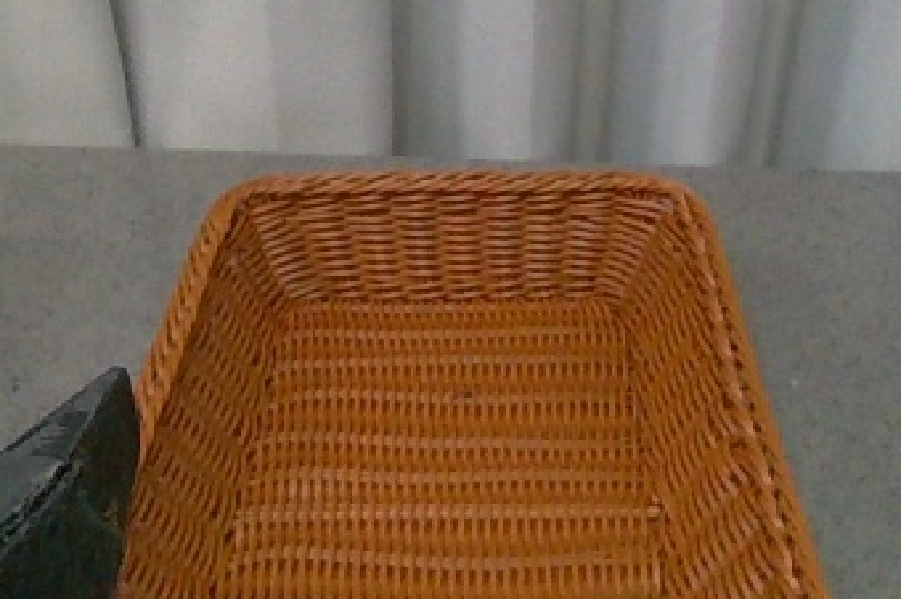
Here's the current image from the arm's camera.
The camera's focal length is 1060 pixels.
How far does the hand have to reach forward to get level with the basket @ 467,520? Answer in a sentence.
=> Looking down the gripper's axis, the fingertips are behind the basket @ 467,520 by 21.8cm.
